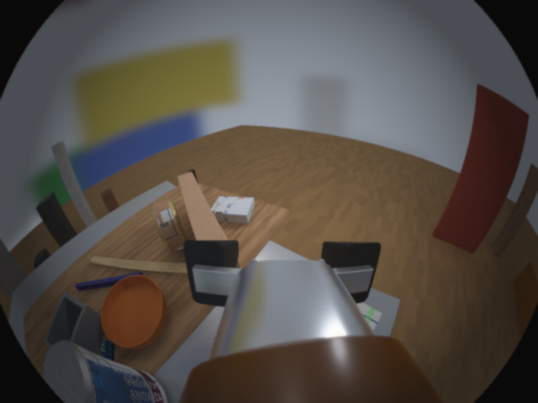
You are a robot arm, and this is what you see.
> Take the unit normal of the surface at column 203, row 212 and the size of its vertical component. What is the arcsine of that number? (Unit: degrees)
About 90°
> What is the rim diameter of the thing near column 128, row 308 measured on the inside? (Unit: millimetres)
About 107 mm
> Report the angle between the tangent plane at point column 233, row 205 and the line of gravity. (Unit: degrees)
About 90°
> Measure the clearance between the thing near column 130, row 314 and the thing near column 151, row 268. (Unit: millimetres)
About 20 mm
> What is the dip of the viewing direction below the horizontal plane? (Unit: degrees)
About 34°
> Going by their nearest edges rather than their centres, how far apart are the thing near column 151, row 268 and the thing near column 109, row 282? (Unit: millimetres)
About 6 mm
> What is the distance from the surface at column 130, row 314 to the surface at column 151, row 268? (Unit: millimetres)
About 83 mm
